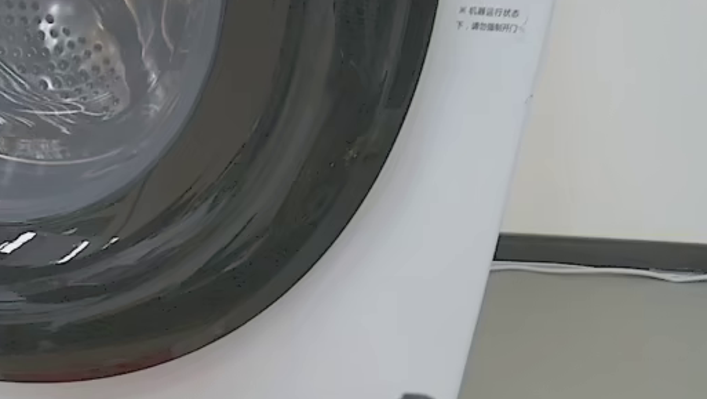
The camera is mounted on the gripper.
The camera is separated from the spot at x=549, y=101 by 33.1 in.
From the lens, the spot at x=671, y=340 is about 32.8 in away.
Between the spot at x=704, y=29 and the spot at x=104, y=274, the distance is 27.6 in.
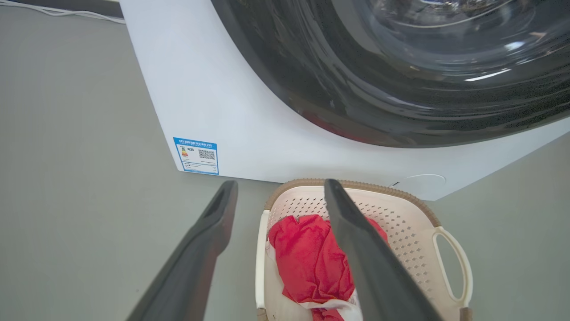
The camera is separated from the spot at x=213, y=172 by 17.7 in.
From the lens, the spot at x=430, y=259 is about 14.0 in away.
Between the spot at x=483, y=146 and the spot at x=490, y=41, the distance is 7.2 in.
